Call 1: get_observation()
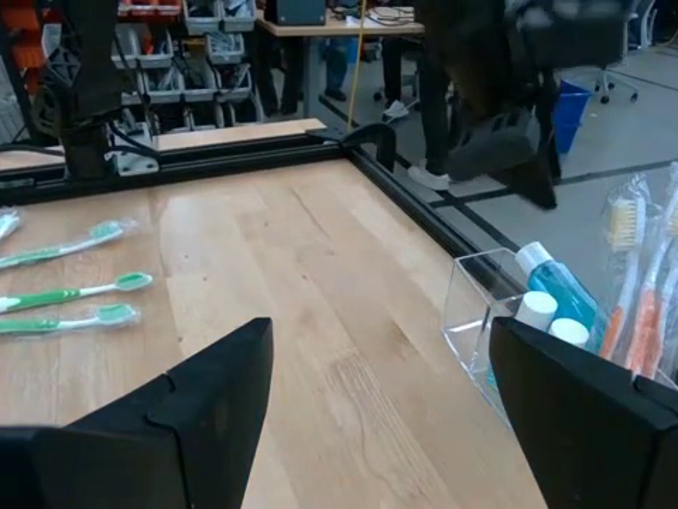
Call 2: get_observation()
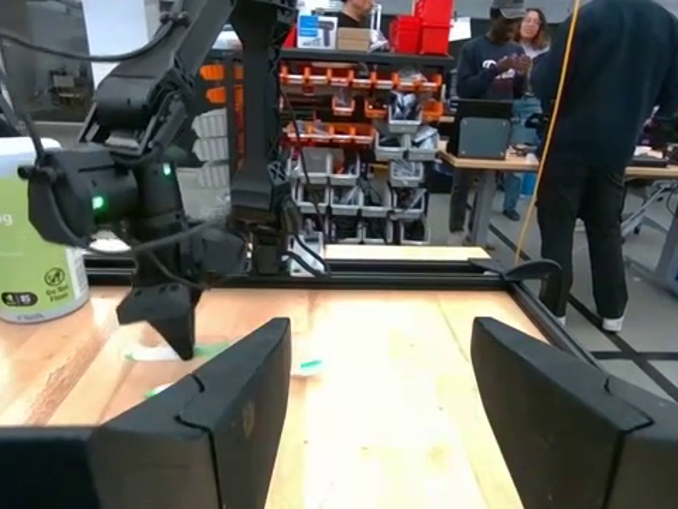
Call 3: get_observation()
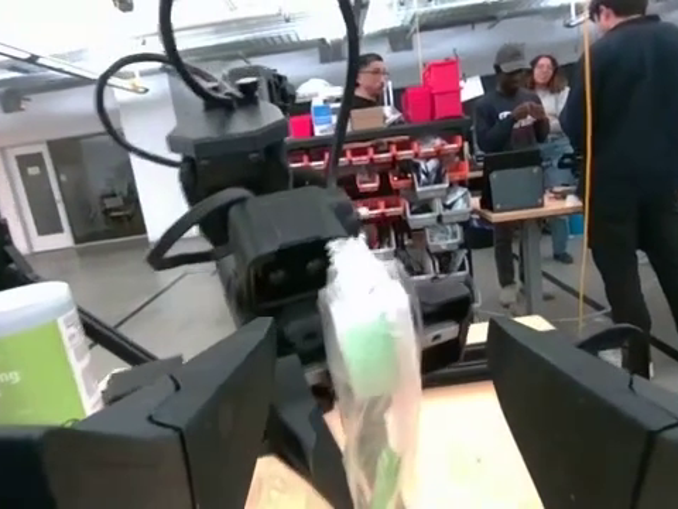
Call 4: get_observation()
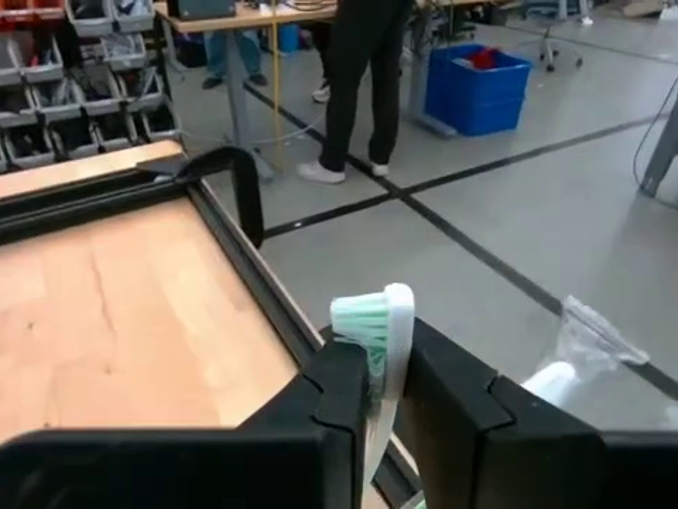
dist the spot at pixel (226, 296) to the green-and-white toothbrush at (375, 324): 0.335 m
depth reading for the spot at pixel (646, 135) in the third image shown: 1.732 m
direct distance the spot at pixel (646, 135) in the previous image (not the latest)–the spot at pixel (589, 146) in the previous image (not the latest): 0.192 m
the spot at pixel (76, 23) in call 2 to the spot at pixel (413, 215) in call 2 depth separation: 2.401 m
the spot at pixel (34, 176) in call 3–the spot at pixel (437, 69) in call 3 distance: 5.031 m
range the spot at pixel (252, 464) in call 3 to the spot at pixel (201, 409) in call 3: 0.031 m
